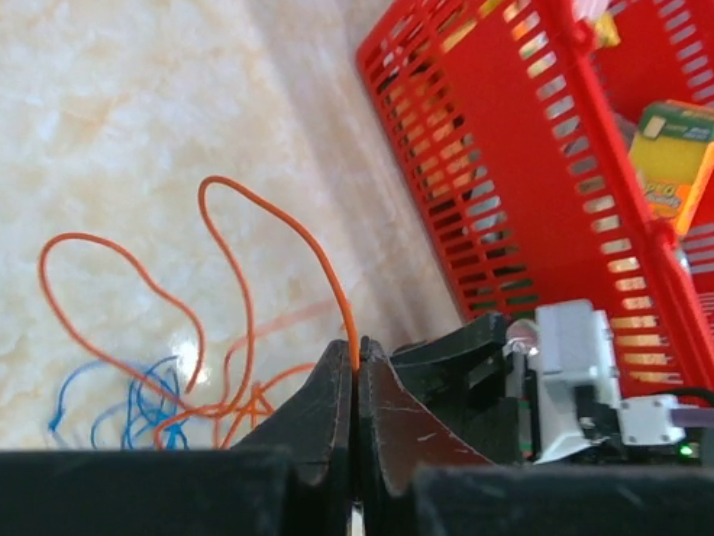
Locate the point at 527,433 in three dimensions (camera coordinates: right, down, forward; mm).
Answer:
(86, 83, 282)

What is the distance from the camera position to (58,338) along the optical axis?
37.5cm

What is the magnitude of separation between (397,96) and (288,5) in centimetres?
14.0

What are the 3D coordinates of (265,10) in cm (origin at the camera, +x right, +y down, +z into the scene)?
(-8.7, -24.4, 53.9)

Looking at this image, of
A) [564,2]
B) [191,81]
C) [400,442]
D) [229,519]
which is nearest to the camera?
[229,519]

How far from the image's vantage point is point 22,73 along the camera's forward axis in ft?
1.31

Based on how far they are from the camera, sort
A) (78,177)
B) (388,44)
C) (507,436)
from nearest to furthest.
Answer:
(507,436) → (78,177) → (388,44)

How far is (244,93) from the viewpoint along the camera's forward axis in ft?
1.66

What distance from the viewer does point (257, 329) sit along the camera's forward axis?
0.46 m

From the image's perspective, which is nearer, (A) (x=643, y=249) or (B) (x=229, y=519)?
(B) (x=229, y=519)

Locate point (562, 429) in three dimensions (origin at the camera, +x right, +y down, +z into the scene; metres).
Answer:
(0.095, 0.075, 0.259)

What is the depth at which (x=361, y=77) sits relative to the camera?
0.59m

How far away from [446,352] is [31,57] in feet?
1.18

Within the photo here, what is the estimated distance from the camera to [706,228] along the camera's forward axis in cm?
63.9

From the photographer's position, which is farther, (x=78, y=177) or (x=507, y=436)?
(x=78, y=177)

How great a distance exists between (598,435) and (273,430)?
8.69 inches

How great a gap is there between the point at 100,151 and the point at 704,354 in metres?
0.46

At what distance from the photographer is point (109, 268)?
0.40 m

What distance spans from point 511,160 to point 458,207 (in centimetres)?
8.3

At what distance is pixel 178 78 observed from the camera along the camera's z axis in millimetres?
471

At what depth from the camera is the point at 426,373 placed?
33.9cm

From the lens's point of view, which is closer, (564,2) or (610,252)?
(564,2)

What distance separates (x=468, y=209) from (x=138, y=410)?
33.2 centimetres
